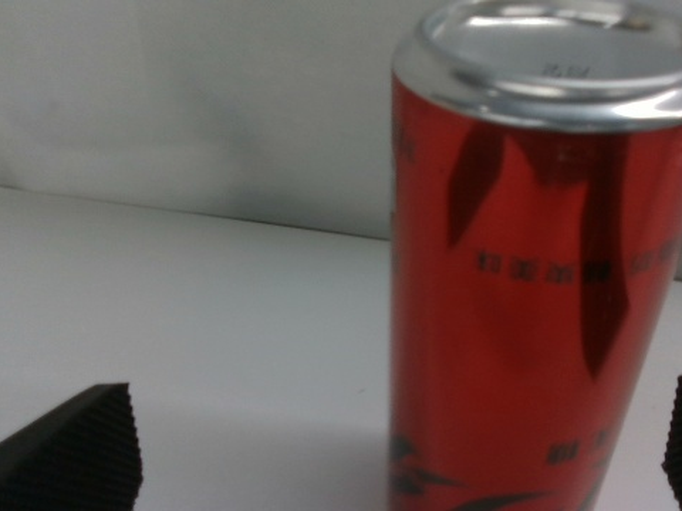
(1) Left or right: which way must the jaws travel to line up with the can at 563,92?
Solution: Right
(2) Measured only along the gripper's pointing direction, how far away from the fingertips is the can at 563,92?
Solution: 0.8 in
